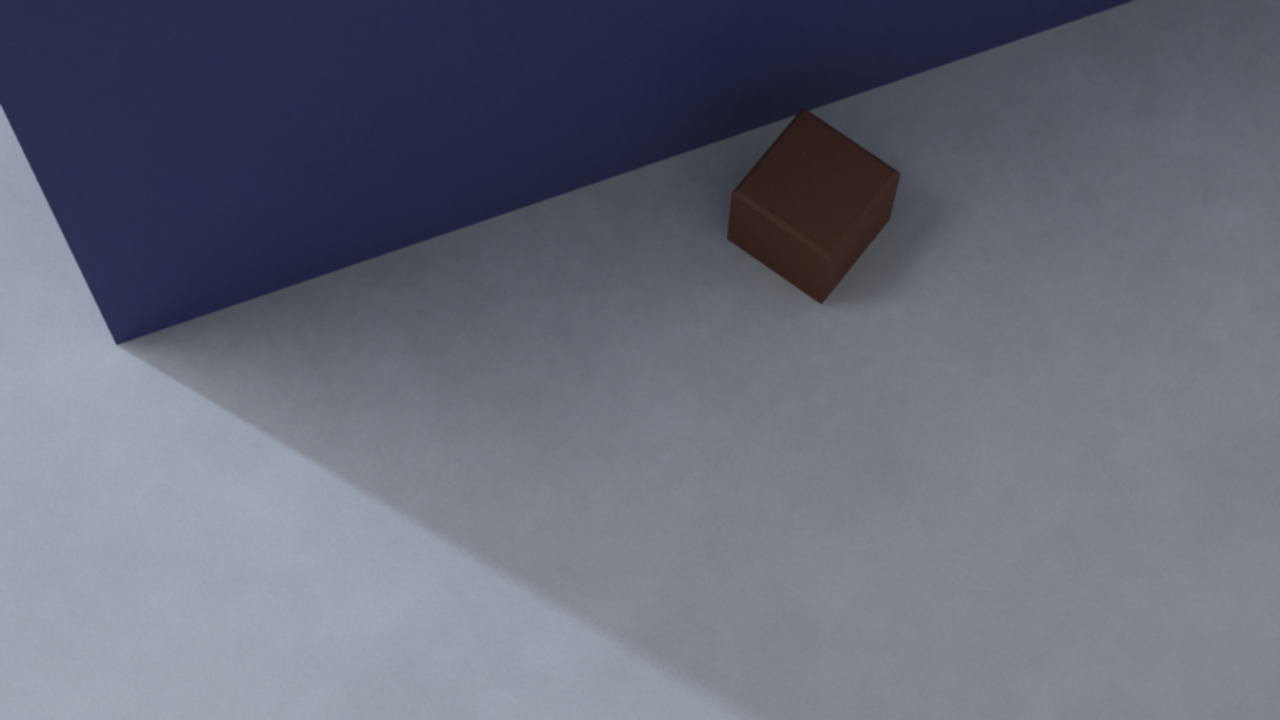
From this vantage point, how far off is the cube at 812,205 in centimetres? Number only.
69.4
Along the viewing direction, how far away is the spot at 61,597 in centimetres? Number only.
68.6
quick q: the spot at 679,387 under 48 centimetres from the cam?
No
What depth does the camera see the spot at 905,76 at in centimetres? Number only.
74.4
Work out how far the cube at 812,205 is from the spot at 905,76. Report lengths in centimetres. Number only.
7.1
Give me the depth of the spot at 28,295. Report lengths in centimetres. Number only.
71.7
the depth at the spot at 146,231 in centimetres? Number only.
65.8
